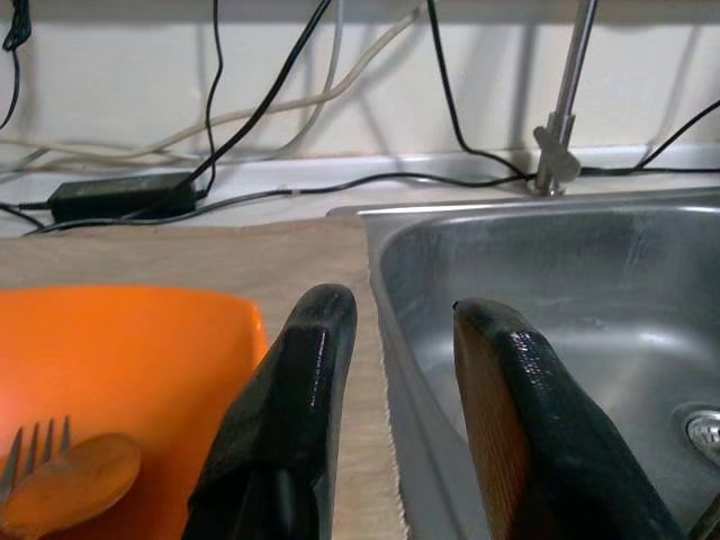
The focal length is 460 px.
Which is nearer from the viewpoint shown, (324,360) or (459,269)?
(324,360)

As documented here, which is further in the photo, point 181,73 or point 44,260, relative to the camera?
point 181,73

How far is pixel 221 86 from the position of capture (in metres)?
0.465

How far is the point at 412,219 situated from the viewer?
0.470 m

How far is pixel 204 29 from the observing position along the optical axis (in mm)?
442

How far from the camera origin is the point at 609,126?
1.879 feet

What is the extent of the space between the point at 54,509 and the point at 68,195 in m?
0.362

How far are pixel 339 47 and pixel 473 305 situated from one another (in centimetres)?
44.8

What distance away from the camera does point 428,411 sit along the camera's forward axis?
240 mm

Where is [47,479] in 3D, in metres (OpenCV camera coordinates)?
(-0.125, 0.082, 0.179)

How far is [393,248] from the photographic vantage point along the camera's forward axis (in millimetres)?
433

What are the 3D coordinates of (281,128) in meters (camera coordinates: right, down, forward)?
(-0.093, -0.159, 0.508)

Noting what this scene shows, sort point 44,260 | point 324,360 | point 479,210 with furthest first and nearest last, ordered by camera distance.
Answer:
1. point 479,210
2. point 44,260
3. point 324,360

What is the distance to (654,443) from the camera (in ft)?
1.531

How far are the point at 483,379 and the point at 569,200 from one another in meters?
0.496

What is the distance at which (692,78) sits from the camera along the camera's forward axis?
1.836ft

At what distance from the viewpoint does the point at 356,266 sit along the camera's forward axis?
1.197ft

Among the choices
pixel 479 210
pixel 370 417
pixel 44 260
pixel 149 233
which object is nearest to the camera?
pixel 370 417

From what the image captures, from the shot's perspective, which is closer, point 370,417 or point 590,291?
point 370,417

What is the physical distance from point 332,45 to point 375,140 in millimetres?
113

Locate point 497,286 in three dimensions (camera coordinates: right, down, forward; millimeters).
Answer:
(153, 18, 524)

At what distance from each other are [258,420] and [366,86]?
0.494m

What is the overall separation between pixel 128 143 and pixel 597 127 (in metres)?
0.554
